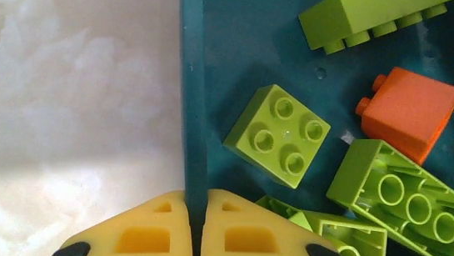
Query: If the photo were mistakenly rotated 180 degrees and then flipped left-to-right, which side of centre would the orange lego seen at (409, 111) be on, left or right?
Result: right
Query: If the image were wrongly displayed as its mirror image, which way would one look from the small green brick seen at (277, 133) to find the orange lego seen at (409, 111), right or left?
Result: left
